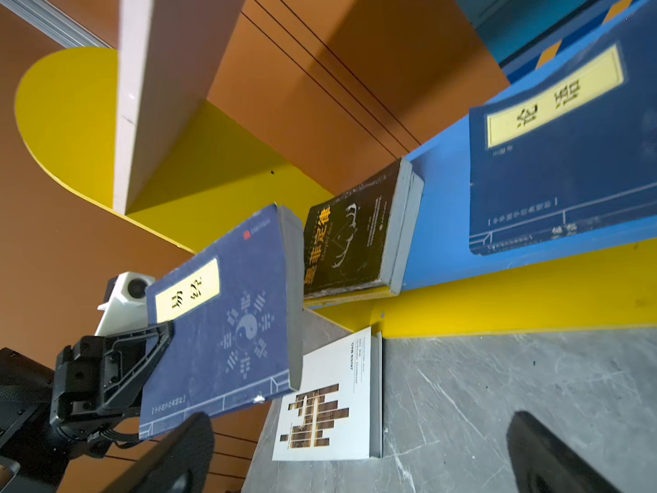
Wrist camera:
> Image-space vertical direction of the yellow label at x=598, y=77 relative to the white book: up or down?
Up
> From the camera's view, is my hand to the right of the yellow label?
No
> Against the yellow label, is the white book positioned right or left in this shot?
Left
